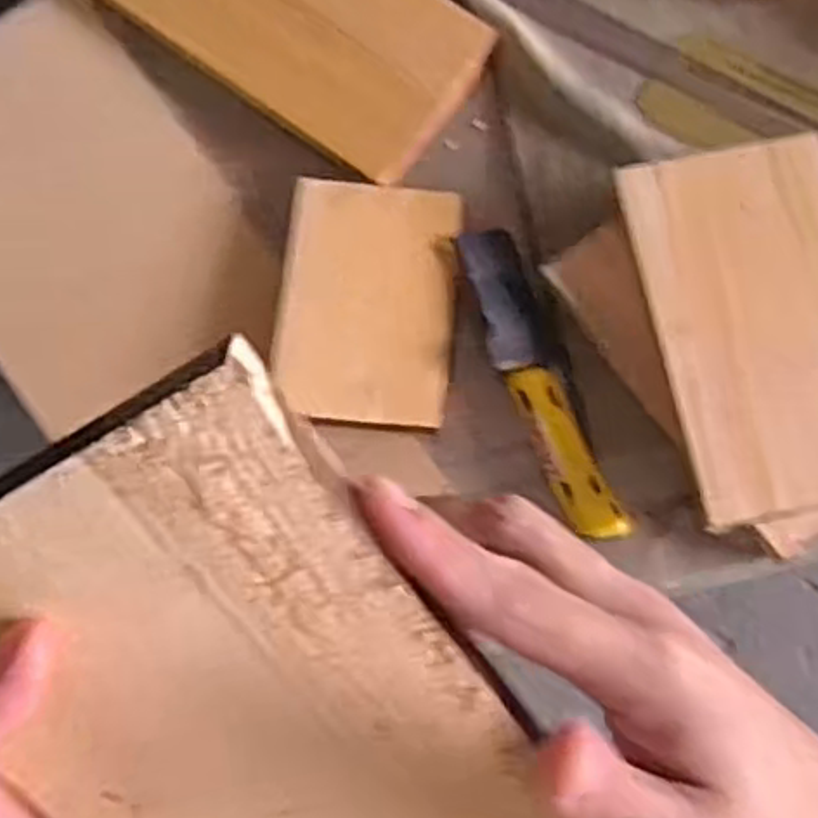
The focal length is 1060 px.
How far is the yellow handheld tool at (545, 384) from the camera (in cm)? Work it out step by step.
Edge pixels: (477, 231), (601, 540)
Actual span across the line of sight ≈ 22.7 cm
Span in the image = sqrt((601 - 477)^2 + (540 - 231)^2) = 333 px
Depth = focal length * actual span / span in the image = 1060 * 22.7 / 333 = 72.3 cm
